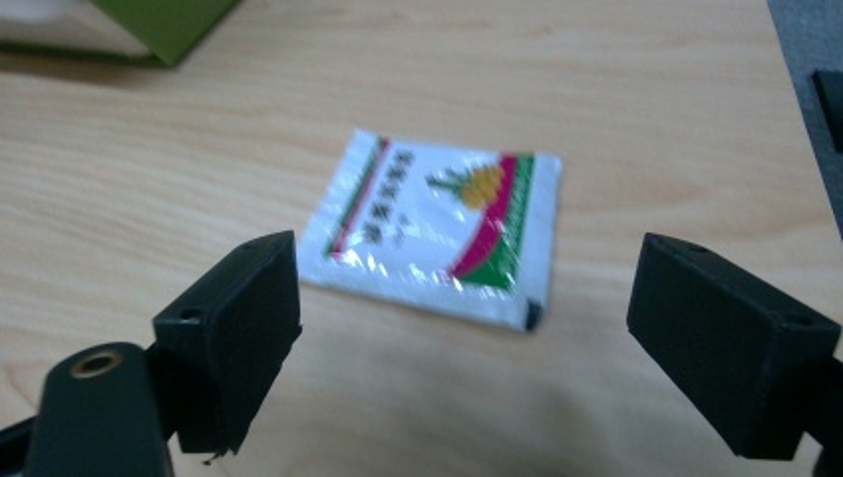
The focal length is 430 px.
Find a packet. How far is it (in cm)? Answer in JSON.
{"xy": [428, 235], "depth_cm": 14.5}
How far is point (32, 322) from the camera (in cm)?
14.3
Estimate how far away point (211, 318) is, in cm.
6.1
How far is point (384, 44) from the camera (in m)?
0.227
